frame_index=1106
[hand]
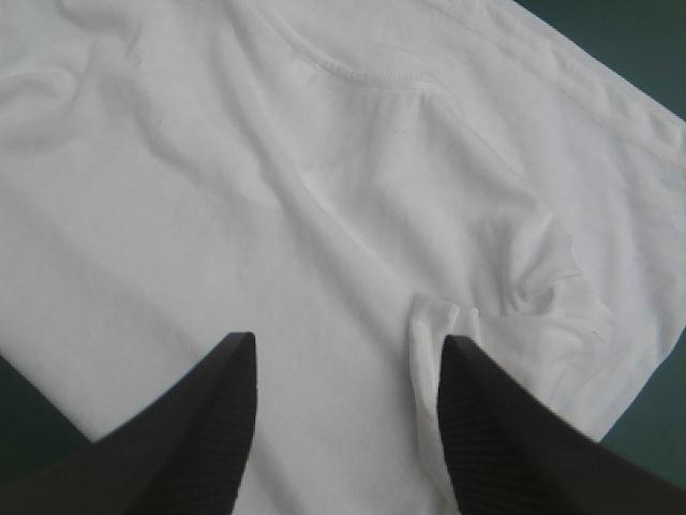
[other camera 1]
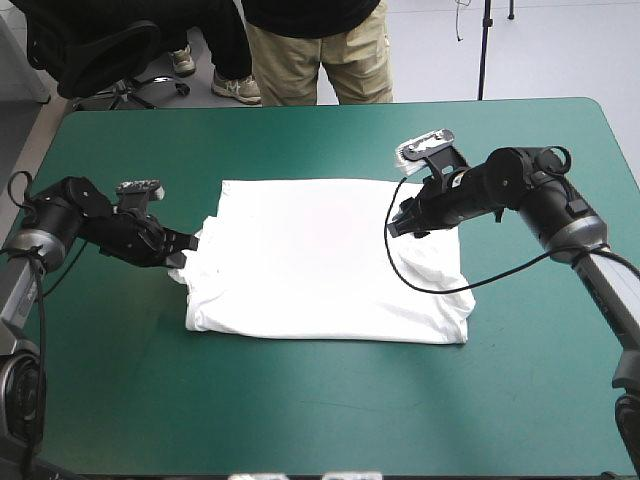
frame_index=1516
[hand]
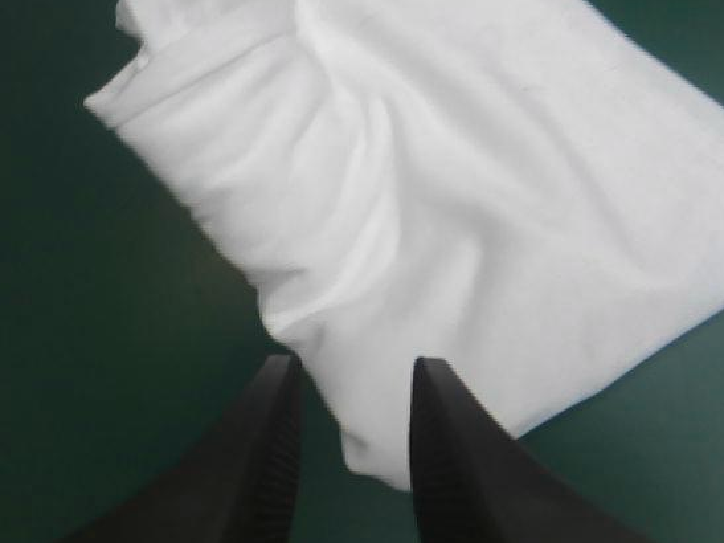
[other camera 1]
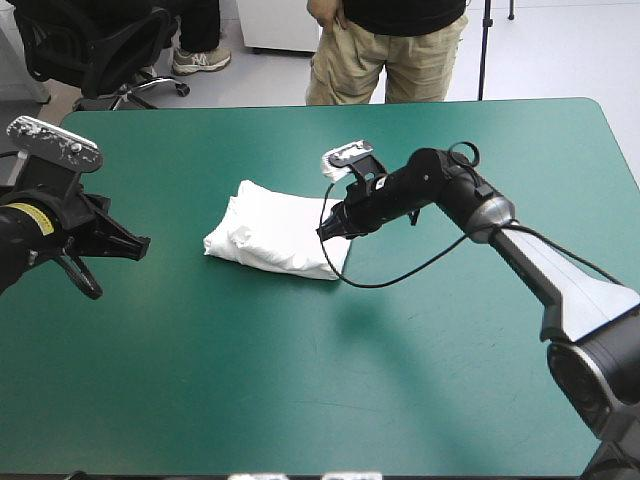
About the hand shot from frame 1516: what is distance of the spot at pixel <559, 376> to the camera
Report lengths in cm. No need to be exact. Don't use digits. twenty-three centimetres
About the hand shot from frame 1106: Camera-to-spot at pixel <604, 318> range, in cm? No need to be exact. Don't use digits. twenty-six centimetres
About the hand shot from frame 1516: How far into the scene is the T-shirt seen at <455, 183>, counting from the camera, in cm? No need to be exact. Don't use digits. twenty-six centimetres
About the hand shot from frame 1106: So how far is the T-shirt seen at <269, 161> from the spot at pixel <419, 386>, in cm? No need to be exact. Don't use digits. fifteen centimetres
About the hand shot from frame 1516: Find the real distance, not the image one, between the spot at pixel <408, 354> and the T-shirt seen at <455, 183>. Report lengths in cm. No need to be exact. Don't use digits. seven centimetres
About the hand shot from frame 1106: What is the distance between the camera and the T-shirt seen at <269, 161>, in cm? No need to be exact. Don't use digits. thirty-one centimetres
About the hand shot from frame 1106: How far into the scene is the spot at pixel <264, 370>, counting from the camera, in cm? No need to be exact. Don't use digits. twenty-eight centimetres
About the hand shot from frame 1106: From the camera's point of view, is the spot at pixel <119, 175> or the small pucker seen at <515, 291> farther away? the spot at pixel <119, 175>
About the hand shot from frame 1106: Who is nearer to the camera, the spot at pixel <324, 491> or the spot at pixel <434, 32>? the spot at pixel <324, 491>
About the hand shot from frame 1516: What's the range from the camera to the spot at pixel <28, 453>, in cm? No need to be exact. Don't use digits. twenty-eight centimetres
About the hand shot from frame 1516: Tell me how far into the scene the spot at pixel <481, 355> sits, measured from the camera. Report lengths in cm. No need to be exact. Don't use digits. twenty-four centimetres
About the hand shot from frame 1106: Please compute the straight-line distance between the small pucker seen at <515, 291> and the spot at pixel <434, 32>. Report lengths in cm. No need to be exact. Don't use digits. sixteen centimetres
